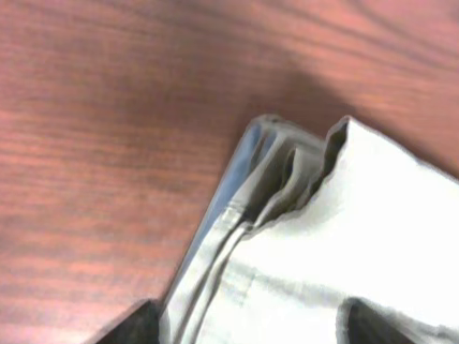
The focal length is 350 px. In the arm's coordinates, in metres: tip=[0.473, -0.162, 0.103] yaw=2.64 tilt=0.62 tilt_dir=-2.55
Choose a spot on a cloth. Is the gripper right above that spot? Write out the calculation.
Cloth: at (397, 240)
Spot straight below the gripper: (193, 269)
Gap right in the picture: about 0.133 m
Gap up in the picture: about 0.016 m
Picture right, in the arm's axes = (cos(yaw), sin(yaw)) = (cos(2.64), sin(2.64)) = (-0.877, 0.481)
Picture up, in the arm's axes = (-sin(yaw), cos(yaw)) = (-0.481, -0.877)
Move = gap right * picture right + gap up * picture up = 0.133 * (-0.877, 0.481) + 0.016 * (-0.481, -0.877) = (-0.124, 0.050) m
New position = tip + move = (0.473, -0.162) + (-0.124, 0.050) = (0.349, -0.112) m
Distance to move = sqrt((-0.124)^2 + 0.050^2) = 0.134 m
Lined up (within 0.02 m)? 0.134 >= 0.02, so no
